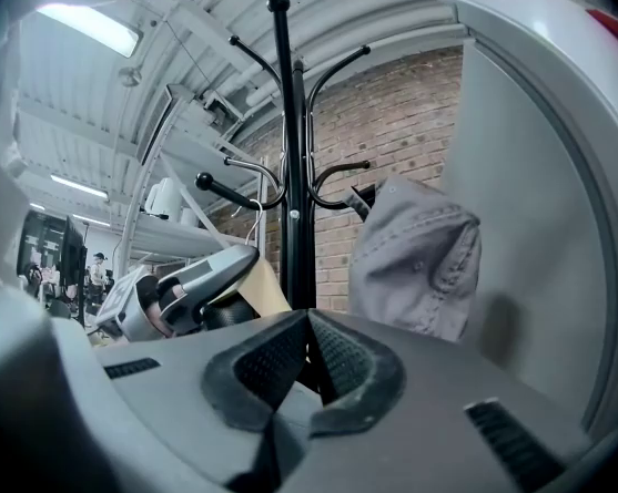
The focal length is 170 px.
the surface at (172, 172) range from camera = 0.499 m
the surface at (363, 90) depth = 0.751 m
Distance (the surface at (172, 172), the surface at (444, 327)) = 0.817 m
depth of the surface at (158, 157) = 0.449 m
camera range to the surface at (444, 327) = 0.104 m
